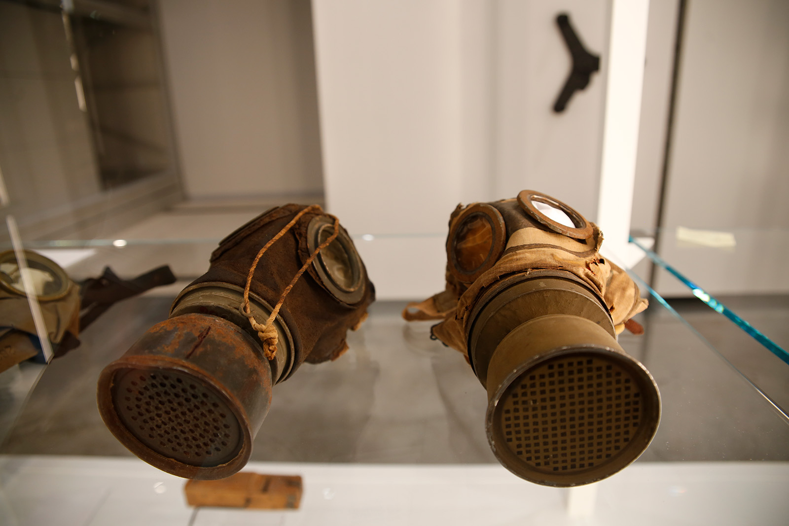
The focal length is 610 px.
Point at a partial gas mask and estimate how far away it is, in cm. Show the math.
Pixel: (545, 339)
Endpoints: (491, 204), (599, 478)
Span in the image = √((599 - 491)² + (478 - 204)²) = 295 px
Physical span ≈ 21.4 cm
Distance from the camera = focal length × physical span / span in the image = 610 × 21.4 / 295 = 44.3 cm
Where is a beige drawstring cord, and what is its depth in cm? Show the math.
Pixel: (270, 327)
Endpoints: (264, 352), (315, 204)
Span in the image = √((315 - 264)² + (352 - 204)²) = 157 px
Physical span ≈ 12.2 cm
Distance from the camera = focal length × physical span / span in the image = 610 × 12.2 / 157 = 47.4 cm
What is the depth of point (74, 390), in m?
0.707
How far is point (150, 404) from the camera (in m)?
0.445
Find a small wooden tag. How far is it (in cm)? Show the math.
Pixel: (246, 491)
Endpoints: (185, 492), (301, 491)
Span in the image = √((301 - 185)² + (492 - 491)²) = 116 px
Physical span ≈ 10.8 cm
Distance from the camera = focal length × physical span / span in the image = 610 × 10.8 / 116 = 56.8 cm
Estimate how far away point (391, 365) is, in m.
0.731
